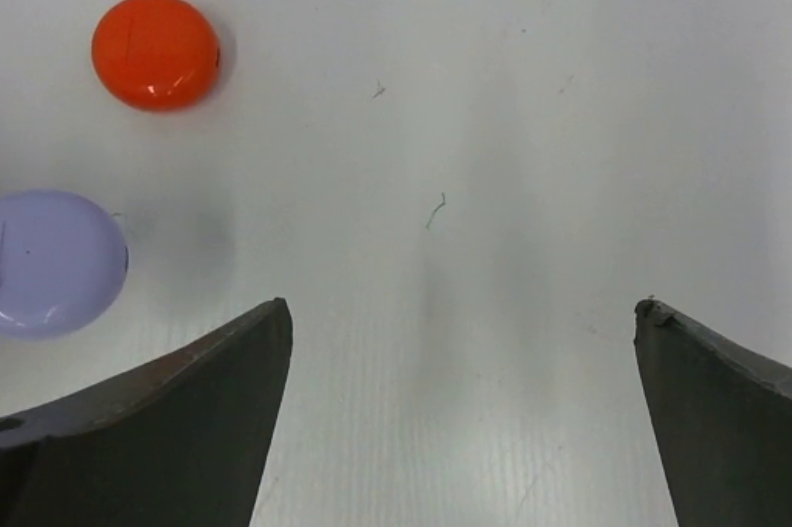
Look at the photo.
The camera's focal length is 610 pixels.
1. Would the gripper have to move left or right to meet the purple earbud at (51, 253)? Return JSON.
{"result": "left"}
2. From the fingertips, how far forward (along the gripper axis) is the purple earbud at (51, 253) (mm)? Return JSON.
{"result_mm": 29}
